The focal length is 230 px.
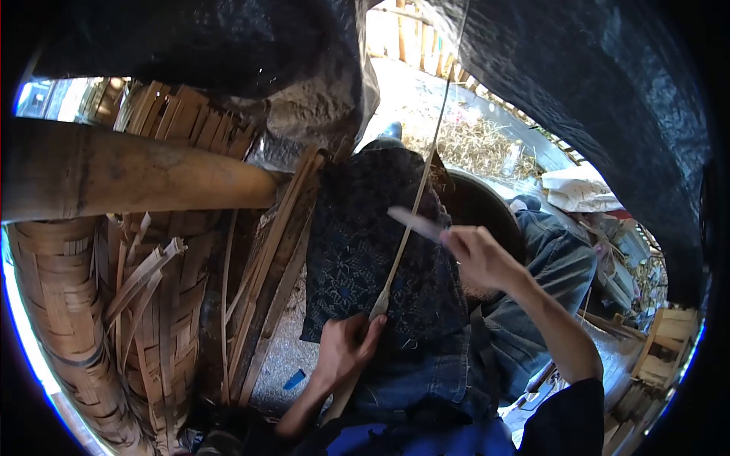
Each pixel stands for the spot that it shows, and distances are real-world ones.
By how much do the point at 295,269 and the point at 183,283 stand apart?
241mm

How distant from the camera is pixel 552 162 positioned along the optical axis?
0.849m

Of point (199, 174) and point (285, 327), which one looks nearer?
point (199, 174)

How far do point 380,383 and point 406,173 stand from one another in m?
0.338

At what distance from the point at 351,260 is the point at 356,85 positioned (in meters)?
0.333

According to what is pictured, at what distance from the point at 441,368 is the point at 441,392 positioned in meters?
0.039

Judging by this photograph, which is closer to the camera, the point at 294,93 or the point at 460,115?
the point at 294,93

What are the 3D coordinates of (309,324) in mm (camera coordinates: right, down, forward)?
(-84, 175, 349)

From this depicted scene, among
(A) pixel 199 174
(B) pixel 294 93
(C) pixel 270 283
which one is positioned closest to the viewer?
(A) pixel 199 174

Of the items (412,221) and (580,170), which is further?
(580,170)

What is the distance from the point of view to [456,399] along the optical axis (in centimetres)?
22.3

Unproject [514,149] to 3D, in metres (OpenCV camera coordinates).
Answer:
(0.735, -0.330, 0.900)

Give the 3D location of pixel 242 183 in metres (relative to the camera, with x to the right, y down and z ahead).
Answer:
(-0.176, -0.053, 0.316)

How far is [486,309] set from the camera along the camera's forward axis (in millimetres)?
390

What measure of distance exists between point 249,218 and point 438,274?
43.8 cm

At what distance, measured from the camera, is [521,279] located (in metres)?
0.251

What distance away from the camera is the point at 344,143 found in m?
0.431

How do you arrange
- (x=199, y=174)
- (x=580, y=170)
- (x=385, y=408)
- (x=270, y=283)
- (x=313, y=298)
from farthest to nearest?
1. (x=580, y=170)
2. (x=270, y=283)
3. (x=313, y=298)
4. (x=385, y=408)
5. (x=199, y=174)

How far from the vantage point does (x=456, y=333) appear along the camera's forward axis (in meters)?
0.334

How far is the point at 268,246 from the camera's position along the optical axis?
463 millimetres

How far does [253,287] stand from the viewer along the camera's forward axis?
47.9cm

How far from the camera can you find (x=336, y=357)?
26.7cm

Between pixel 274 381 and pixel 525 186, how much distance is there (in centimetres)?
126.8
